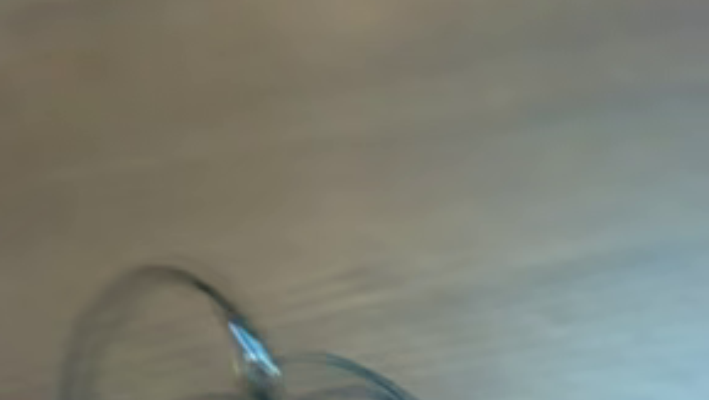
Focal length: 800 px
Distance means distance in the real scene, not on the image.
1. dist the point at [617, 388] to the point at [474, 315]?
3.6 inches.
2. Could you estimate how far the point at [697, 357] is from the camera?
16.4 inches.
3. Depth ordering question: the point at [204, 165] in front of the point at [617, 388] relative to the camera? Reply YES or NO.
NO.
